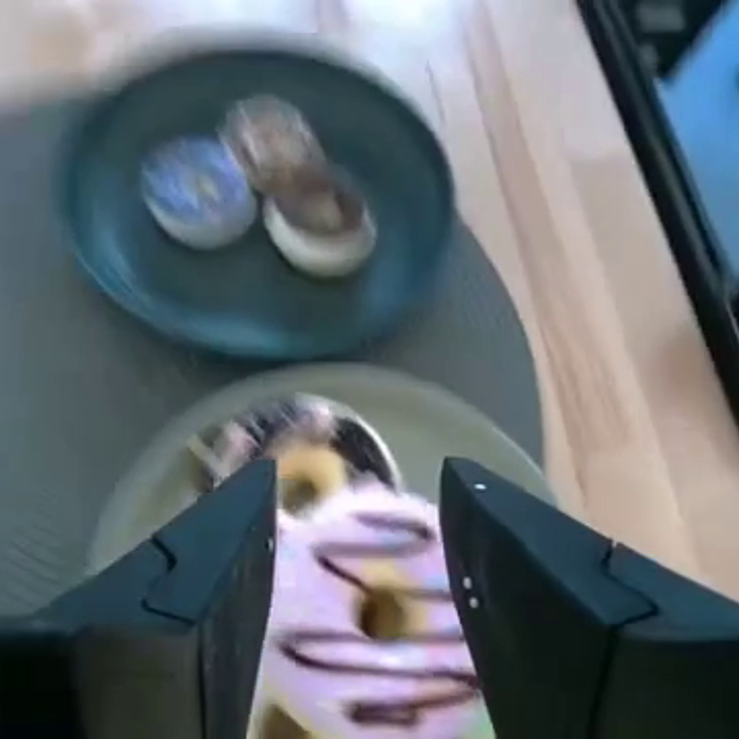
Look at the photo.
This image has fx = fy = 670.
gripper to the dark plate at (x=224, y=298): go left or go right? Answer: Left.
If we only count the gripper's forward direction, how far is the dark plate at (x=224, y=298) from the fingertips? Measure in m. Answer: 0.197 m.
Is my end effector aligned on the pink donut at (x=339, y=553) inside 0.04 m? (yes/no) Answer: No.
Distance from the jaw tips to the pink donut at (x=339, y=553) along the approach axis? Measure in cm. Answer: 7.9 cm.
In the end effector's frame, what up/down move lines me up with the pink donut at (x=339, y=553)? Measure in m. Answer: Down by 0.067 m.
